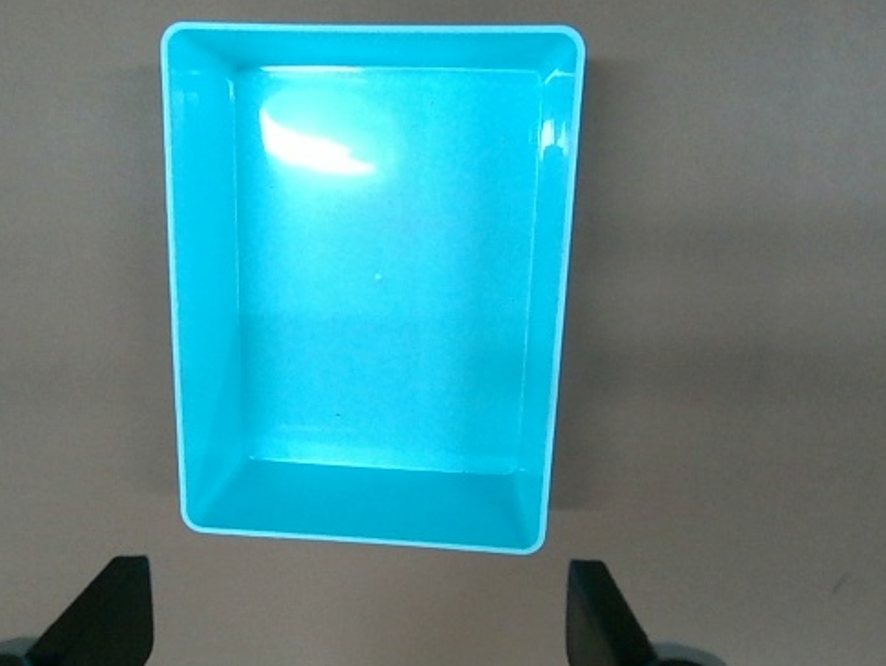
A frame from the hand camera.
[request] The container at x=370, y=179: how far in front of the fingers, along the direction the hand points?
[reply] 0.361 meters.
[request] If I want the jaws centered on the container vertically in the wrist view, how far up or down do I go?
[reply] 0.142 meters up.
